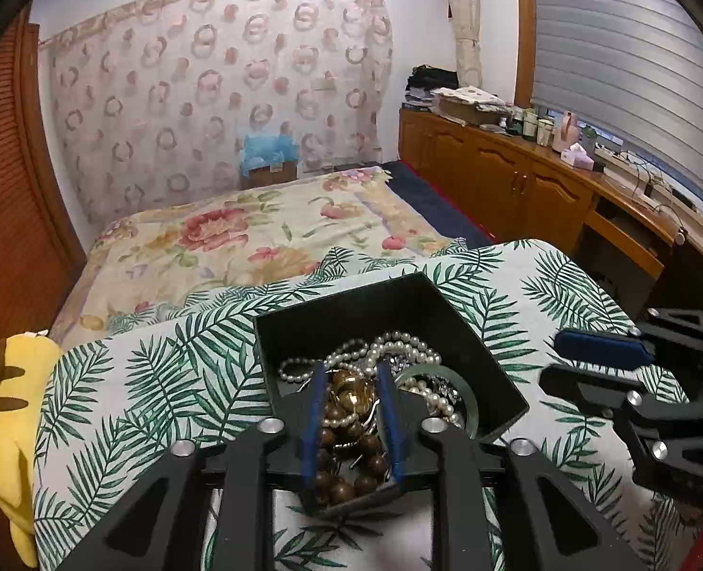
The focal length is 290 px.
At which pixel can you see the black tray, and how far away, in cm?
[453, 321], 18.9 cm

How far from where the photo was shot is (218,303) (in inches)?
24.62

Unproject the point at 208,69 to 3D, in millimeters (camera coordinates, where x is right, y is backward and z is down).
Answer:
(-866, -1255, -1326)

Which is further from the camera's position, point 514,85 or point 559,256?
point 514,85

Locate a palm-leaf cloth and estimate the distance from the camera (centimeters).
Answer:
(163, 378), 20.3 centimeters

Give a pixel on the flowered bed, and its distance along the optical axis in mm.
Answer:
(239,231), 951 mm

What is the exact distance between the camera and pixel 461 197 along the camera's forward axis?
1.635 m

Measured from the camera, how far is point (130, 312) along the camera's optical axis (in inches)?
24.78

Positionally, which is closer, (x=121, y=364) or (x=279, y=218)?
(x=121, y=364)

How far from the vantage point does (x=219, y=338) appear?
23.9 centimetres

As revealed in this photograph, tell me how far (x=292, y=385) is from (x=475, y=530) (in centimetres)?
18.0

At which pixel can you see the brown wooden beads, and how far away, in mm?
(349, 468), 159 mm

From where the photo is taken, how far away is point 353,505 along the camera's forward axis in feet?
0.355

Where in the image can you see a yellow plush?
[6, 411]

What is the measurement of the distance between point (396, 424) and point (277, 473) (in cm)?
3.8

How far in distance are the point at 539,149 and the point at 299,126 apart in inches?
58.17

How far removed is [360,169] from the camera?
1.328 metres

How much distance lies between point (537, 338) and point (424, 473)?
23.4 centimetres

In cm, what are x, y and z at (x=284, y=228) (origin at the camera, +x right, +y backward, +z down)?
(-22.5, -96.3, -19.5)

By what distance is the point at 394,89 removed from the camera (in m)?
1.783

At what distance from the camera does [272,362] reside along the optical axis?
20.4 cm

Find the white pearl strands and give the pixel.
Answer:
(391, 349)

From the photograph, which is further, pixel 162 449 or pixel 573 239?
pixel 573 239
